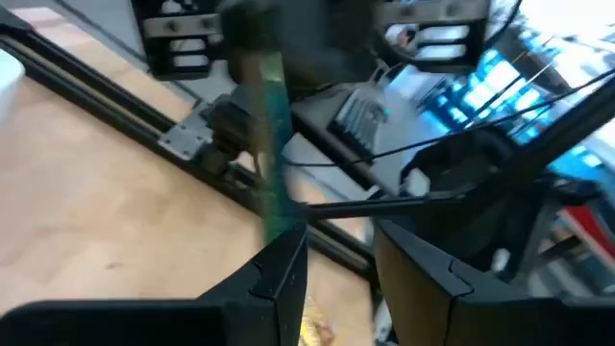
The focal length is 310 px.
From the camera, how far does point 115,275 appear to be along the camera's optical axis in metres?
0.322

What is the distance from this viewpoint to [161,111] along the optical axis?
540 millimetres

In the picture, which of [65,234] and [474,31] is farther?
[65,234]

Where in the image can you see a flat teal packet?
(274, 144)

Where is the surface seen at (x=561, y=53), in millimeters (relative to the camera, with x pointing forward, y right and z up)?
(3744, 3059, 1496)

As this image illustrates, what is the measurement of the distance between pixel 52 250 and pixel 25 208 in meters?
0.055

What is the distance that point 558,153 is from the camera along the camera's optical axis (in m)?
0.414

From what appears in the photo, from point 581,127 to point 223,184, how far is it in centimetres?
50.6

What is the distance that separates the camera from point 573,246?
311.9cm

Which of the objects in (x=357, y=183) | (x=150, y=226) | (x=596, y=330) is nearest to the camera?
(x=596, y=330)

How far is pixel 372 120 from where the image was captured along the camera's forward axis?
1.020m

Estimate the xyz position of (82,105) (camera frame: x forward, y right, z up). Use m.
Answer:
(0.440, -0.325, 0.102)

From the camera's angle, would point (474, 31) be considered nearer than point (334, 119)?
Yes

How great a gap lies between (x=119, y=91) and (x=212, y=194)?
0.219 meters

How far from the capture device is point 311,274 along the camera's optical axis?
50.7cm

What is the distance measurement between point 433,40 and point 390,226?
0.114m

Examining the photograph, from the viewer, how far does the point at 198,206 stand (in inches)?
18.00

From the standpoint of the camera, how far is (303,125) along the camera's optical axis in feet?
2.562
